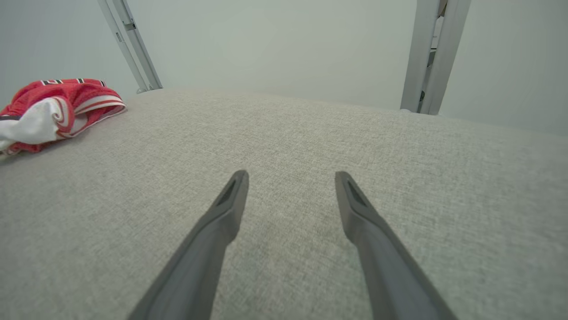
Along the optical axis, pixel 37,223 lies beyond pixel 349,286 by 6.0 cm.
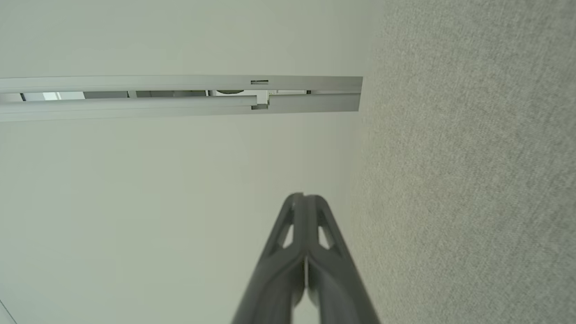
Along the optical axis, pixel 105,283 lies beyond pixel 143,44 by 19.5 cm.
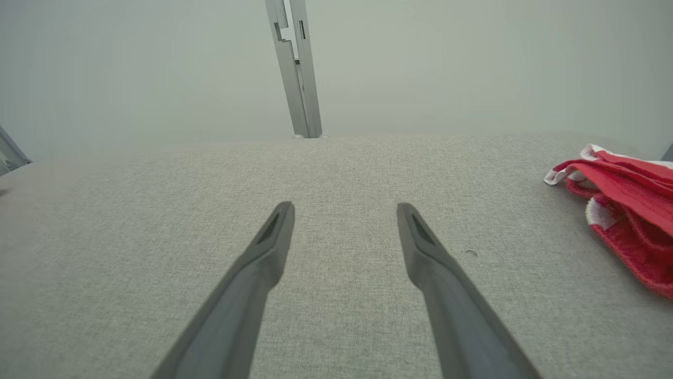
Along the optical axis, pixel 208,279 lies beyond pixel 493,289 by 2.6 cm.
